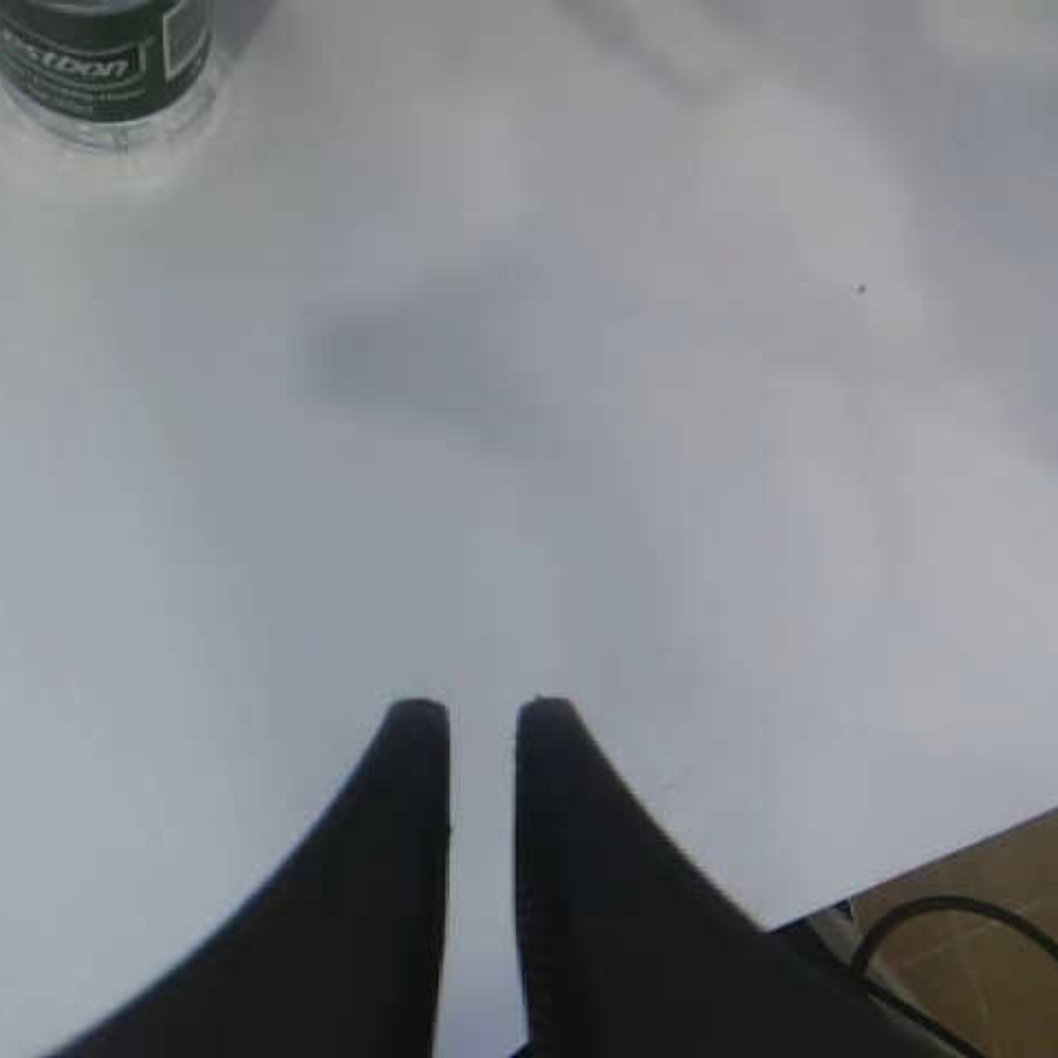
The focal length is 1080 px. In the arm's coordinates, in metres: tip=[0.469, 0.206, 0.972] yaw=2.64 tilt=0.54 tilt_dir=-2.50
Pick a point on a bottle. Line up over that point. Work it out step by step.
Bottle: at (117, 76)
Where the gripper would land: (309, 684)
Error right in the picture ≈ -0.055 m
Error up in the picture ≈ 0.151 m
Picture right, in the arm's axes = (cos(yaw), sin(yaw)) = (cos(2.64), sin(2.64)) = (-0.877, 0.481)
Picture up, in the arm's axes = (-sin(yaw), cos(yaw)) = (-0.481, -0.877)
Move = error right × picture right + error up × picture up = -0.055 × (-0.877, 0.481) + 0.151 × (-0.481, -0.877) = (-0.024, -0.159) m
New position = tip + move = (0.469, 0.206) + (-0.024, -0.159) = (0.445, 0.047) m
Distance to move = √((-0.024)² + (-0.159)²) = 0.161 m
Lined up before the move (within 0.02 m)? 0.161 ≥ 0.02, so no
